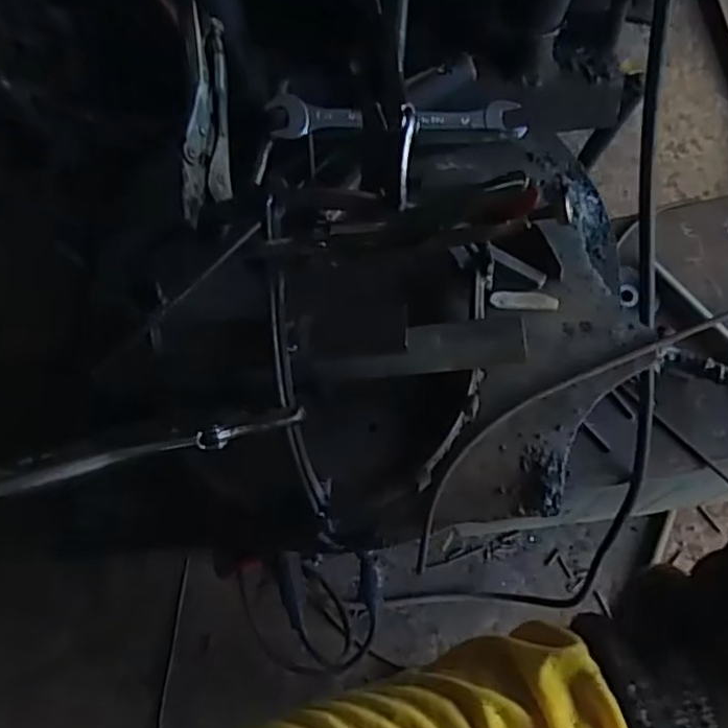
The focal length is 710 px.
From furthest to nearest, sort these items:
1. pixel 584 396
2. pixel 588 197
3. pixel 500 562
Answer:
1. pixel 500 562
2. pixel 588 197
3. pixel 584 396

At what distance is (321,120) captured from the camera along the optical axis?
1.971ft

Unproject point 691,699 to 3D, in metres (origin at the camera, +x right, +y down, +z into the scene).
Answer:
(0.125, 0.127, 0.266)

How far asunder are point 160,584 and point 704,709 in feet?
3.96

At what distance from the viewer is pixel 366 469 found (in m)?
0.50

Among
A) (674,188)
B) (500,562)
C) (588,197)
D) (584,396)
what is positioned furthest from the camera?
(674,188)

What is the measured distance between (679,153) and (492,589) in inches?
38.34

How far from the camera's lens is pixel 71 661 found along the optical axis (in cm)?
133.1

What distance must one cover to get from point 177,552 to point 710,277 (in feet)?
3.32

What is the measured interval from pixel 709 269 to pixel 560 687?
27.45 inches

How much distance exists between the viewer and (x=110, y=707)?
1.32 metres

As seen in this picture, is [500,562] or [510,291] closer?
[510,291]

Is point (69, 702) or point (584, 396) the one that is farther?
point (69, 702)

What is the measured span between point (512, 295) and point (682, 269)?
16.97 inches

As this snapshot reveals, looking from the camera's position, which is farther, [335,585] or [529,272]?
[335,585]

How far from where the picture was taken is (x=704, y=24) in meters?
1.54

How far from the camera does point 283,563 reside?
939mm

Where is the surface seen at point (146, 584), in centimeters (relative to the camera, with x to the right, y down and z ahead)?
(-40.5, 41.2, 133.0)

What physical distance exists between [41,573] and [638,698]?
1323mm

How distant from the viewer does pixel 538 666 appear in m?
0.27

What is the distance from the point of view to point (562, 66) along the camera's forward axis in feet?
2.09

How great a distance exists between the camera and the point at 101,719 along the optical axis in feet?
4.33

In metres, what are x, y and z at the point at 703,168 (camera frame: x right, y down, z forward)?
(0.698, -0.402, 1.449)
